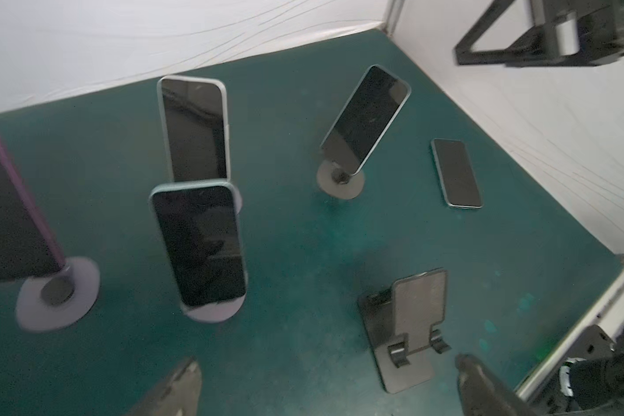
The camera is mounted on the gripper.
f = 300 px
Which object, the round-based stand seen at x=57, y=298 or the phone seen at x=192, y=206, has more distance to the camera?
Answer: the round-based stand
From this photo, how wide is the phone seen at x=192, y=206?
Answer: 0.067 meters
